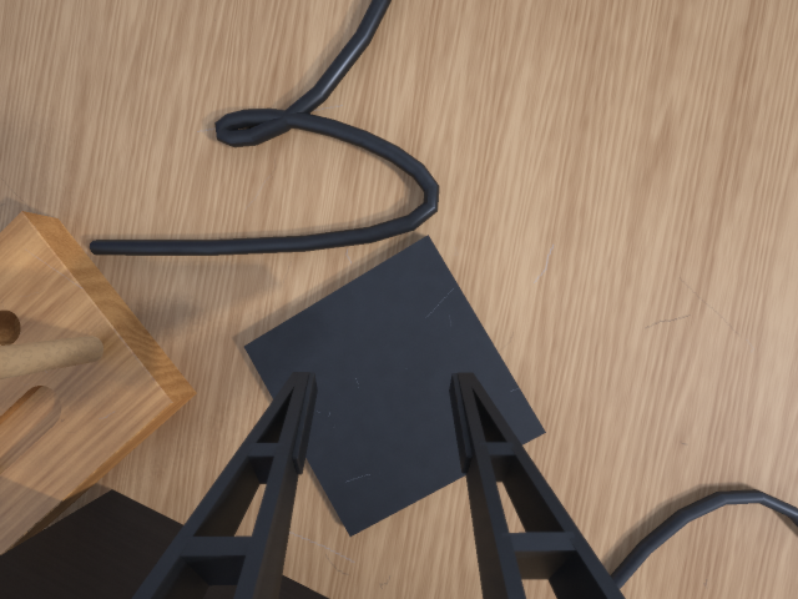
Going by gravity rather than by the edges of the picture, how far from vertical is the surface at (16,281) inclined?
Approximately 90°.

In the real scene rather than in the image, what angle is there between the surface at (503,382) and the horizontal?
Approximately 0°.

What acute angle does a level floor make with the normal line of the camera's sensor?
Approximately 84°.

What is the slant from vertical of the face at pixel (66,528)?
Approximately 0°.

